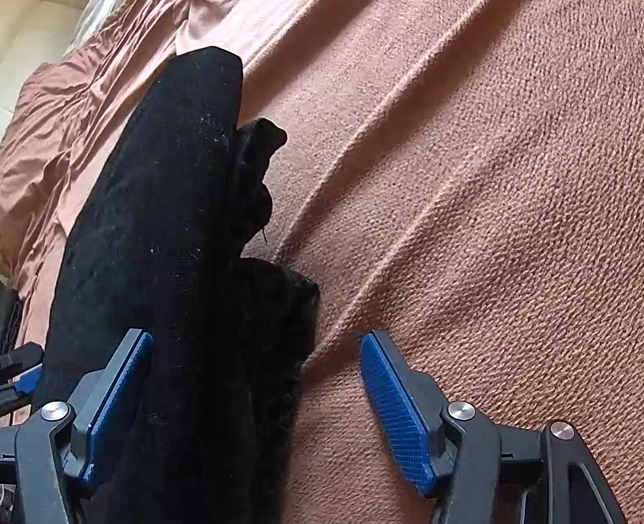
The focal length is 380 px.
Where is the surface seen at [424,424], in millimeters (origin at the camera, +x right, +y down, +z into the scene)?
(25, 37, 81)

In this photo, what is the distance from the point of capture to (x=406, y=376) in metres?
0.101

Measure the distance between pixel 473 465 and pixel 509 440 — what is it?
0.69 inches

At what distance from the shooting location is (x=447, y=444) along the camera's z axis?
0.256ft

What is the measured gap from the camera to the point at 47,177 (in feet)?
2.060

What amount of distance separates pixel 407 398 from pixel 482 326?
0.042 m

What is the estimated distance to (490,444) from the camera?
0.072m

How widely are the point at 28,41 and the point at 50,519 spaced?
1721 mm

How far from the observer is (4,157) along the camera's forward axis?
723 mm

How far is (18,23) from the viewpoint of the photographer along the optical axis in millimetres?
971

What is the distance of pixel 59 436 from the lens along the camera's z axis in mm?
65

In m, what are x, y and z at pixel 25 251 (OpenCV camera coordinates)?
(-0.626, -0.013, 0.644)

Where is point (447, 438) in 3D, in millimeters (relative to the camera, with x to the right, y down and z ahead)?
(30, 41, 80)

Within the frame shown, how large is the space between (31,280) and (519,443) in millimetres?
787

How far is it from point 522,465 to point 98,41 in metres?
1.171

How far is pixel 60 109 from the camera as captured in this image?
741 millimetres

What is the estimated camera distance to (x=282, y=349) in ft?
0.481
